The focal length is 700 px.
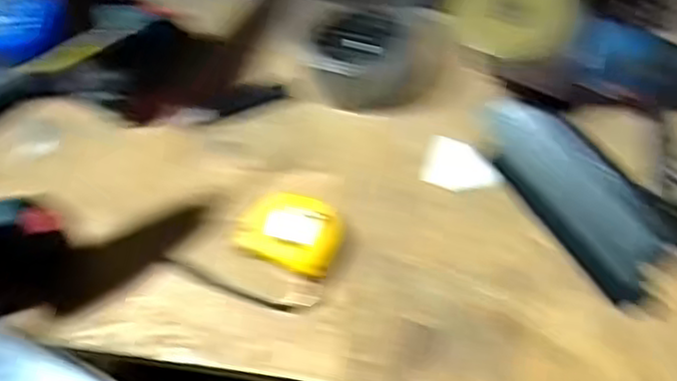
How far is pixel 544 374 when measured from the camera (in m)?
0.55

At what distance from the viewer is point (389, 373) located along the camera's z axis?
0.55 meters

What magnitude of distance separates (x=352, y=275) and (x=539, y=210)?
0.17 metres

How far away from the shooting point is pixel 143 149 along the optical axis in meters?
0.66

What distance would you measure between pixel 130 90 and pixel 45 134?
11.0 centimetres

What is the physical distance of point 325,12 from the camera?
0.66 m

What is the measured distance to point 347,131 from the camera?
2.130 ft

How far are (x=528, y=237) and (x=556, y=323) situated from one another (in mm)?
78

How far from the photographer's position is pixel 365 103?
0.66m

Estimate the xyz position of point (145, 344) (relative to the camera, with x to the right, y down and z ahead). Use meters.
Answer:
(-0.157, 0.126, 0.580)

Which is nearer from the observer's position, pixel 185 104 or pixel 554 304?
pixel 554 304

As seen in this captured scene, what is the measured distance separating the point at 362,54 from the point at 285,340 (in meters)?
0.28

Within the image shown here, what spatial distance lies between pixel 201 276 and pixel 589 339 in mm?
319

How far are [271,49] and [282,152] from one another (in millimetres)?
102

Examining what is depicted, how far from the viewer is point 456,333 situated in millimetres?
558

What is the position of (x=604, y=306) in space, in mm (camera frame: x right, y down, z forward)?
(215, 94, 558)

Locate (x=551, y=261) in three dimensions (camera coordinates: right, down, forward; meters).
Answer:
(0.179, 0.060, 0.582)

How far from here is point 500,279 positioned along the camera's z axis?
58.4 centimetres

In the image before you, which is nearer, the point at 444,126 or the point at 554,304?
the point at 554,304

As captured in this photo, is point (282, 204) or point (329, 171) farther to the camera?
point (329, 171)

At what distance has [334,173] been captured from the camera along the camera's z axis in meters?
0.64
